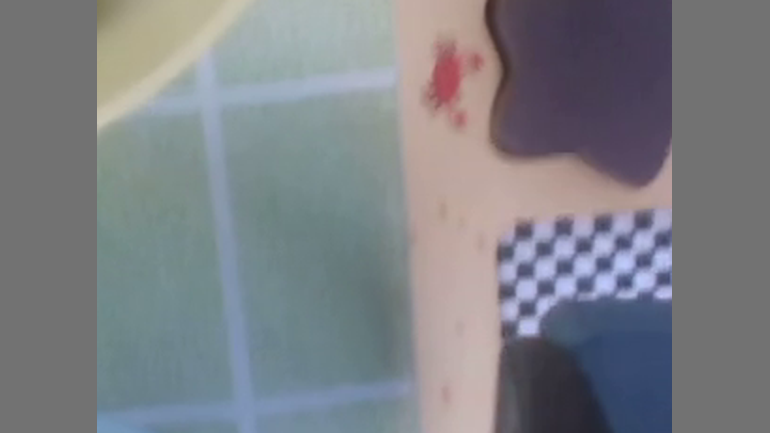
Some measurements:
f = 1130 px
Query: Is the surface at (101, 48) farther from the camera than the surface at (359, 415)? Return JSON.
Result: {"result": false}
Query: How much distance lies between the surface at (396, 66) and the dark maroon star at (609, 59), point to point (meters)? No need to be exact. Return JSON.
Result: {"result_m": 0.03}
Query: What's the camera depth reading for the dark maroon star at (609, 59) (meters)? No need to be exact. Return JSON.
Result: {"result_m": 0.17}
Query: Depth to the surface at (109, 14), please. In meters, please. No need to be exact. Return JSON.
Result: {"result_m": 0.16}
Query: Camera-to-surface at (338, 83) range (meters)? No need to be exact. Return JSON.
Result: {"result_m": 0.17}
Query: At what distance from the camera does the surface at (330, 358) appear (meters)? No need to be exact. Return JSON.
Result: {"result_m": 0.18}
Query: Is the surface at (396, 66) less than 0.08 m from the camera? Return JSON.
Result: {"result": false}
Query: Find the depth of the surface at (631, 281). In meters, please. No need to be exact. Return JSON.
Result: {"result_m": 0.18}
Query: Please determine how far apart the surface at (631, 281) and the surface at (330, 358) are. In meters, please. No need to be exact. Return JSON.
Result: {"result_m": 0.05}
